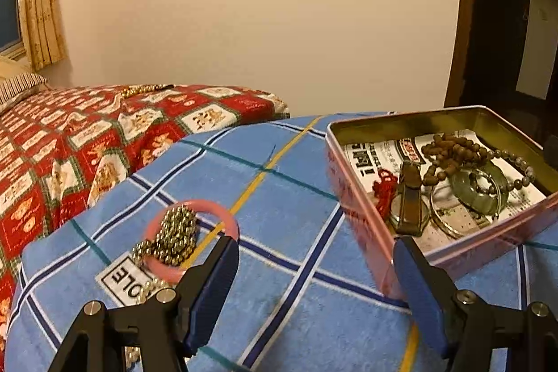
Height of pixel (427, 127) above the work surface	31 millimeters
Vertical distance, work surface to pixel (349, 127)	41 millimeters
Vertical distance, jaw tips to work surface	52 millimeters
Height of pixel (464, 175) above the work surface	25 millimeters
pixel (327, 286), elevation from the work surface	0 millimeters
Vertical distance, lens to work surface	156 millimeters
